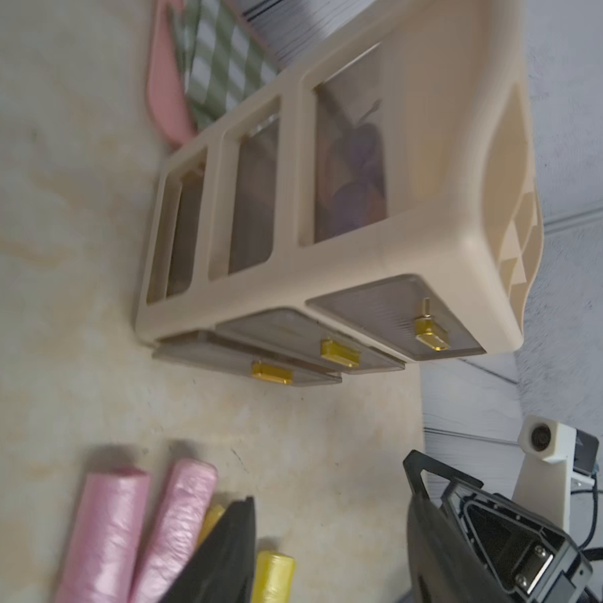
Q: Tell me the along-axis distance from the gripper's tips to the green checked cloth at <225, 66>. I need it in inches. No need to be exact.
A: 16
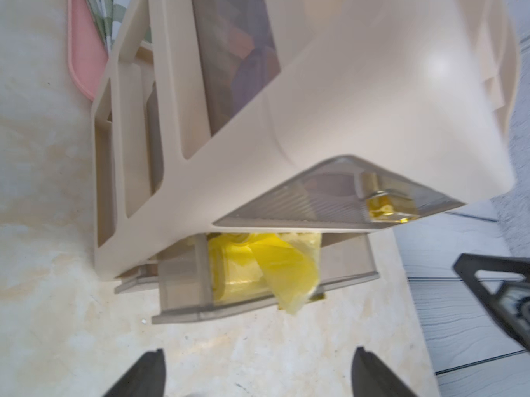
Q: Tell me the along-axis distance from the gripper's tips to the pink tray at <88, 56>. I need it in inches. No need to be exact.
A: 9
